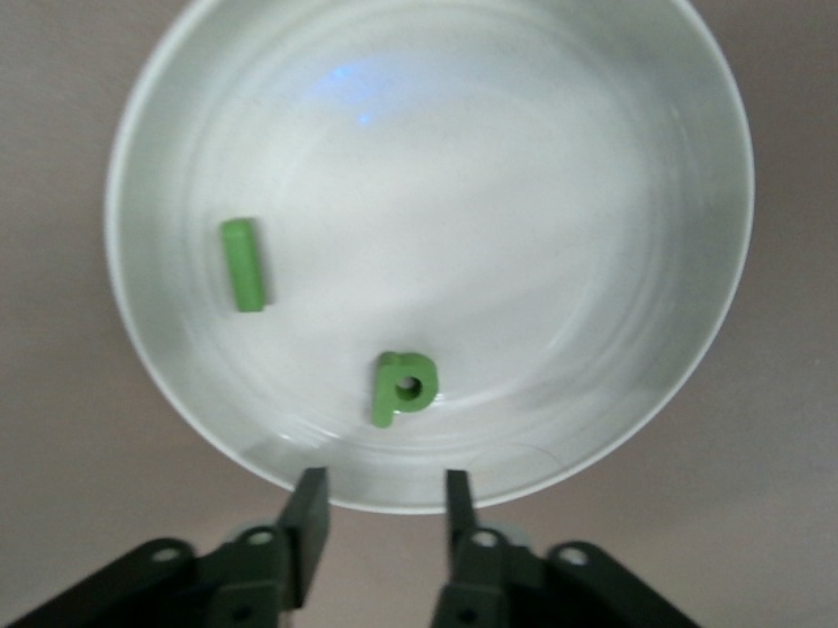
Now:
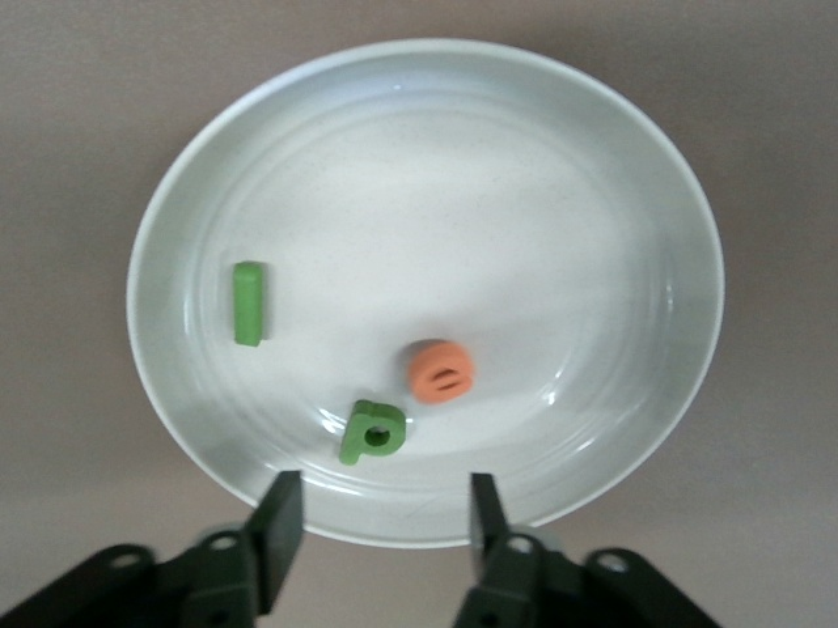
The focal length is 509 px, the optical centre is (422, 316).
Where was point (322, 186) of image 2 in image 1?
[298, 118]
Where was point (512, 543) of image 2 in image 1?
on the gripper
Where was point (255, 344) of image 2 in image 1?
[259, 309]
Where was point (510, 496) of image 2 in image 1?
[559, 436]
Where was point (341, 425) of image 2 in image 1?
[366, 389]
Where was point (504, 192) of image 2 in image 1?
[492, 91]
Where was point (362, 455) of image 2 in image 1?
[395, 414]
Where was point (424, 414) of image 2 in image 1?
[452, 361]
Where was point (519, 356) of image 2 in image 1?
[540, 277]
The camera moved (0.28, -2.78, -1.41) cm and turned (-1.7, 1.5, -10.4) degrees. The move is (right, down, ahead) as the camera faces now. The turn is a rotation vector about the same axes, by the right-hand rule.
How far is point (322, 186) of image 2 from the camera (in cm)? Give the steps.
Same point in image 1: (298, 118)
Lens distortion: small
Corrected for the turn = (298, 118) rotated by (1.7, -1.5, 10.4) degrees = (322, 78)
Shift in y = 78 - 186 = -108 px
Pixels from centre = 78 - 316 = -238 px
Depth = (focal length * move down - pixels from centre * move ahead) / shift = (509 * (-2.78) - (-238) * (-1.41)) / (-108) = (-1415.02 - 335.58) / (-108) = -1750.6 / (-108) = 16.2 cm
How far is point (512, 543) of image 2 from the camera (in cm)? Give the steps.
Same point in image 1: it moves with the camera, so can't triangulate
Estimated depth: about 11.4 cm
